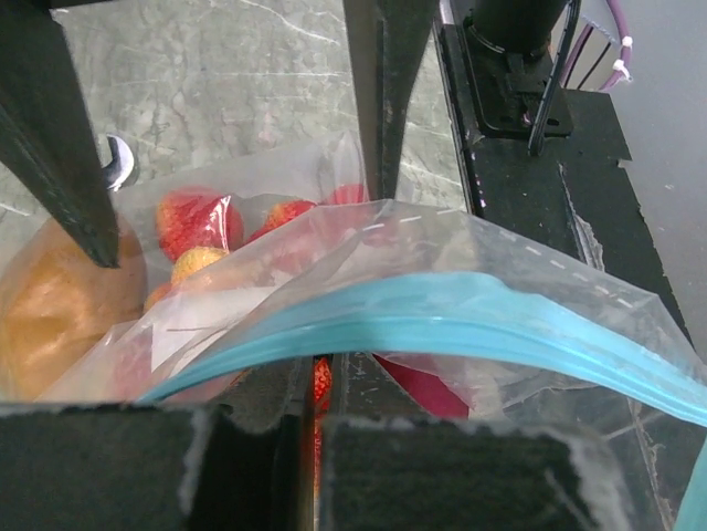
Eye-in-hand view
- Estimate how far from the lens the spot at pixel x=619, y=112 is.
- around 0.366 meters
- Estimate how far from the lens the spot at pixel x=663, y=472 is.
- around 0.245 meters
- Estimate how far from the lens the spot at pixel x=171, y=143 is.
- around 0.303 meters
- Estimate how far from the lens the spot at pixel x=372, y=173 is.
- around 0.143 meters
- Estimate how far from the lens the spot at pixel x=293, y=117 is.
- around 0.325 meters
- Estimate how far from the lens the spot at pixel x=335, y=82 is.
- around 0.345 meters
